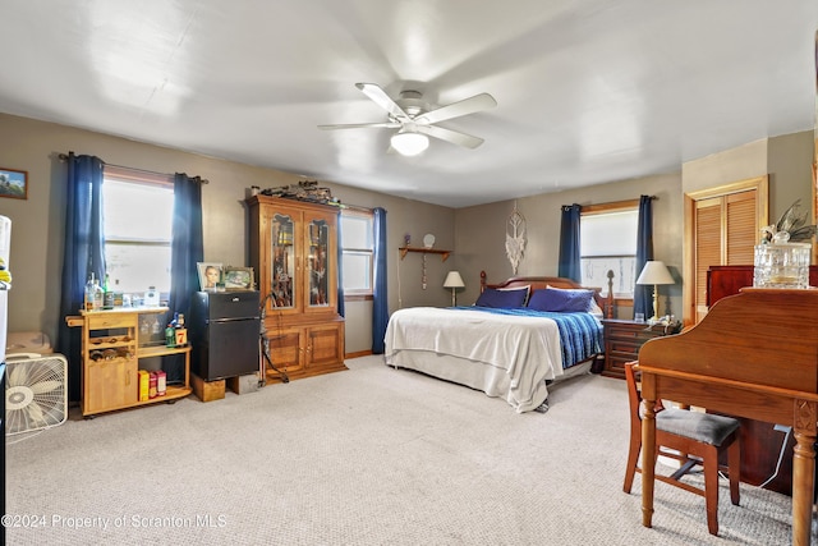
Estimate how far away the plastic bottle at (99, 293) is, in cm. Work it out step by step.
Endpoints: (98, 279), (98, 310)
Physical span: about 26.6 cm
Span in the image = 310 - 279 = 31 px
Focal length: about 380 px
Depth = focal length * physical span / span in the image = 380 * 26.6 / 31 = 326.1 cm
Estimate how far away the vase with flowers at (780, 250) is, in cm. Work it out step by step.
Endpoints: (797, 200), (788, 288)
Physical span: about 35.4 cm
Span in the image = sqrt((797 - 788)^2 + (288 - 200)^2) = 88 px
Depth = focal length * physical span / span in the image = 380 * 35.4 / 88 = 152.9 cm
